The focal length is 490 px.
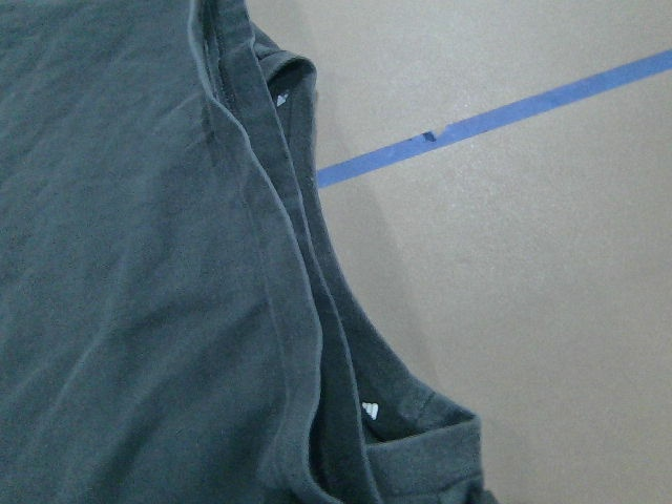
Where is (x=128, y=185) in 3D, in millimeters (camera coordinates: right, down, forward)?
(-99, -31, 230)

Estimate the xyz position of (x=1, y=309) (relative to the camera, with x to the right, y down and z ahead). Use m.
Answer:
(-0.149, 0.026, 0.214)

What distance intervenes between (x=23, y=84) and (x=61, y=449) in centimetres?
21.7

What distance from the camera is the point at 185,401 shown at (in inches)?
6.94

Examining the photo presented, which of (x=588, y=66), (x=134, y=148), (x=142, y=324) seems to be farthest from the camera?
(x=134, y=148)

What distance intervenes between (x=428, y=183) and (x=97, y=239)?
0.15m

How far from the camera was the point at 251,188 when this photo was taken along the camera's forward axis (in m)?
0.21

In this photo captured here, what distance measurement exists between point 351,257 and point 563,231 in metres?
0.08

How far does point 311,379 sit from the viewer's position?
0.515 feet

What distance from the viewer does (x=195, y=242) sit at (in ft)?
0.68

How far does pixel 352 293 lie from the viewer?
0.19 m

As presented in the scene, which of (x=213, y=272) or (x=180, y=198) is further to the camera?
(x=180, y=198)

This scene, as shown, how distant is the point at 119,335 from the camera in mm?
195

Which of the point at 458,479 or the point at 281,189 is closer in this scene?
the point at 458,479

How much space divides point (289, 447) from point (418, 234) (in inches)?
3.71

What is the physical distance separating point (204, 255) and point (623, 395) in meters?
0.16

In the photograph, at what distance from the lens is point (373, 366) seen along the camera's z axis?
17.1cm

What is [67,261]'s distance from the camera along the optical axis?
21.8 centimetres

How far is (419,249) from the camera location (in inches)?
7.58

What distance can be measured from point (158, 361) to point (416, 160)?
134 mm

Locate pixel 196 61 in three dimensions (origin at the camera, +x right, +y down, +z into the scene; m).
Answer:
(-0.066, -0.089, 0.228)

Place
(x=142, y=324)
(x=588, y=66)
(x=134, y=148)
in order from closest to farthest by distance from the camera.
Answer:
(x=142, y=324) < (x=588, y=66) < (x=134, y=148)

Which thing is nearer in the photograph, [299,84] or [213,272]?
[213,272]
